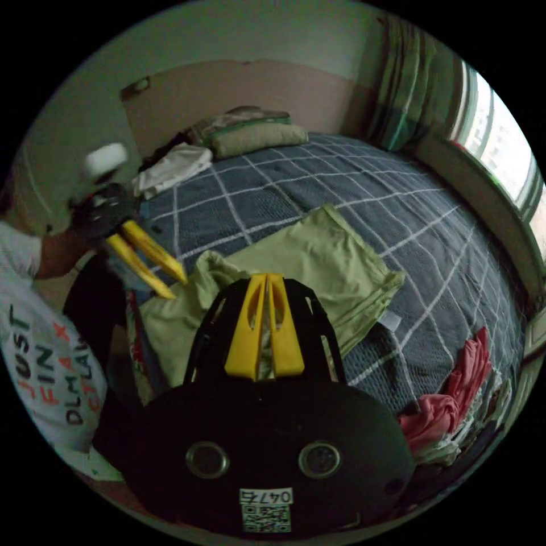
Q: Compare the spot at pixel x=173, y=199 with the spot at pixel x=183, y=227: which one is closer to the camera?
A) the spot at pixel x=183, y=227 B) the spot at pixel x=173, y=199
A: A)
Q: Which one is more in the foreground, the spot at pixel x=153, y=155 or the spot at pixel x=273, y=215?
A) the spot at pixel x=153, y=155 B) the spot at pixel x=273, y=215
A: B)
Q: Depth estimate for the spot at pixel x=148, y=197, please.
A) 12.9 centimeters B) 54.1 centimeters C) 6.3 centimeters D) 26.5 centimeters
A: B)
